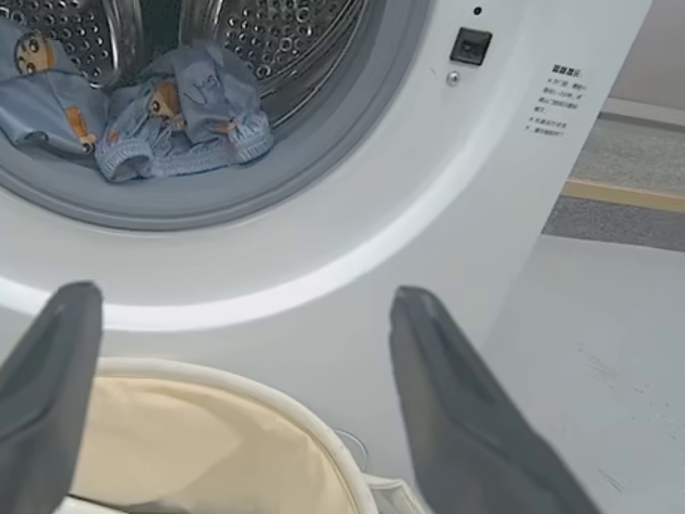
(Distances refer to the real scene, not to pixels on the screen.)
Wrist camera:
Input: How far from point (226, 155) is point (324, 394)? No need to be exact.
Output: approx. 22 centimetres
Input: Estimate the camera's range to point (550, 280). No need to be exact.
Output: approx. 120 centimetres
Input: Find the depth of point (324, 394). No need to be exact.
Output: approx. 62 centimetres
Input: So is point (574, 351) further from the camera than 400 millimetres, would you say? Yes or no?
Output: yes
